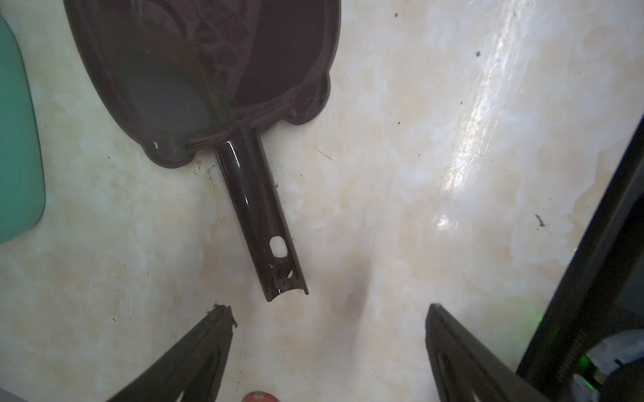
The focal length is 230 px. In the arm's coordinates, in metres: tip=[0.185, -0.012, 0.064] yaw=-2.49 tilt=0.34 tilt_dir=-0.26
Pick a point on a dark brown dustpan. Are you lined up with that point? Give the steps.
Dark brown dustpan: at (209, 69)
Spot straight below the gripper: (341, 253)
Gap right in the picture ~ -0.076 m
Gap up in the picture ~ 0.108 m
Picture right, in the arm's axes = (cos(yaw), sin(yaw)) = (cos(-2.49), sin(-2.49)) = (-0.795, -0.606)
Picture up, in the arm's axes = (-sin(yaw), cos(yaw)) = (0.606, -0.795)
Move = gap right * picture right + gap up * picture up = -0.076 * (-0.795, -0.606) + 0.108 * (0.606, -0.795) = (0.126, -0.040) m
Goal = tip + move = (0.185, -0.012) + (0.126, -0.040) = (0.311, -0.052) m
Distance to move = sqrt(0.126**2 + (-0.040)**2) = 0.132 m
Lined up (within 0.02 m)? 0.132 >= 0.02, so no
